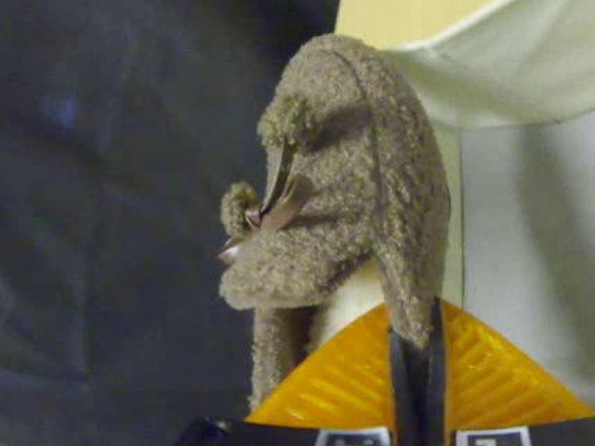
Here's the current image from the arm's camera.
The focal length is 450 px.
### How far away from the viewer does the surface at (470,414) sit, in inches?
3.5 in.

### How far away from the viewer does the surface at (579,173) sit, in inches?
10.3 in.

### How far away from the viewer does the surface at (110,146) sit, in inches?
22.4 in.

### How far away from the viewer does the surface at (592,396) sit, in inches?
9.4 in.

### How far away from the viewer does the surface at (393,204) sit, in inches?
5.0 in.

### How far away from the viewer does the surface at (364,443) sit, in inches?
3.0 in.

